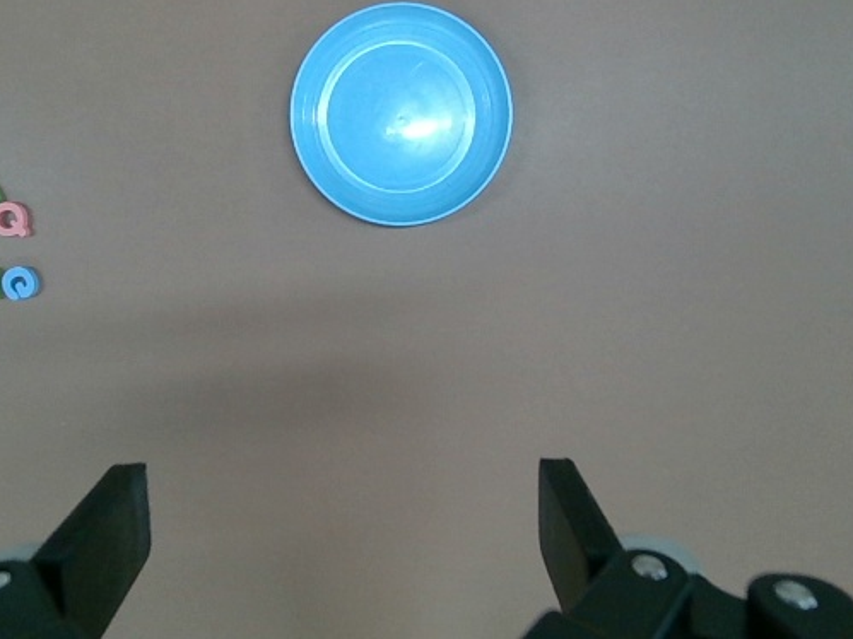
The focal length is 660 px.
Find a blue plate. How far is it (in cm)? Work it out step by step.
Pixel: (400, 93)
Edge pixels: (323, 35), (480, 192)
Span in pixels = √((480 - 323)² + (192 - 35)²) = 222 px
Actual span ≈ 19.8 cm
Distance = focal length × actual span / span in pixels = 660 × 19.8 / 222 = 58.9 cm
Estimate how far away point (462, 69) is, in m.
0.60
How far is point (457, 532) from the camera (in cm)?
63.0
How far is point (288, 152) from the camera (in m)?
0.62
